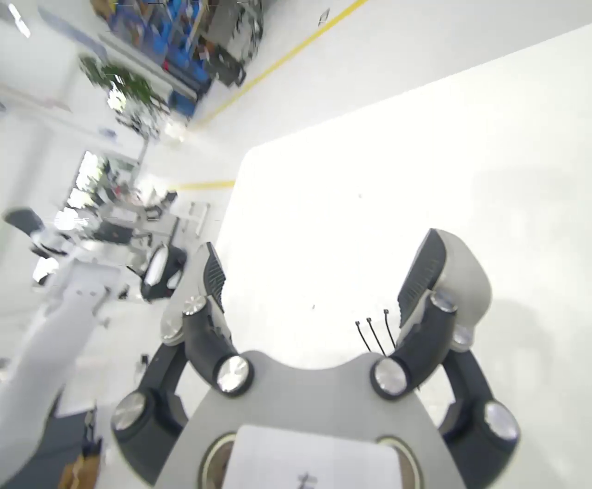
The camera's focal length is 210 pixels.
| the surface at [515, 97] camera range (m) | 0.239 |
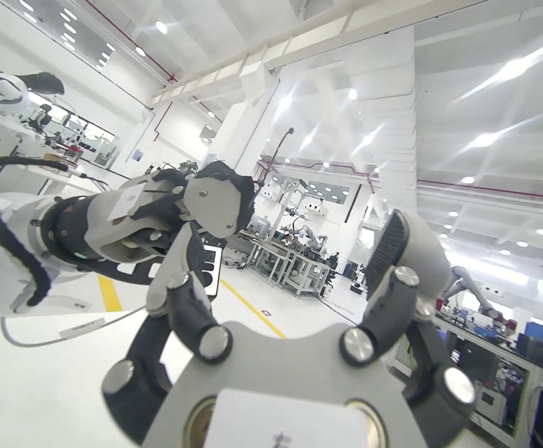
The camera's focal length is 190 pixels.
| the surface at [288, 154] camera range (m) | 6.858 |
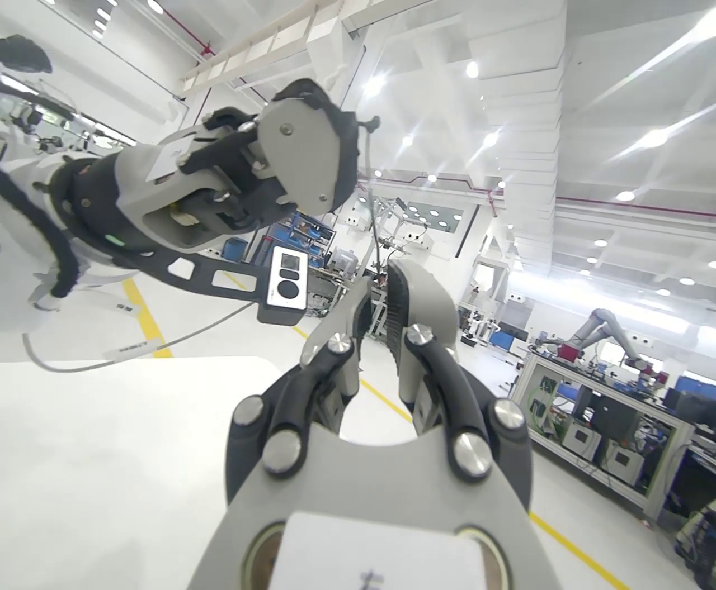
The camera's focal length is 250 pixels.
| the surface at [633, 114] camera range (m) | 3.278 |
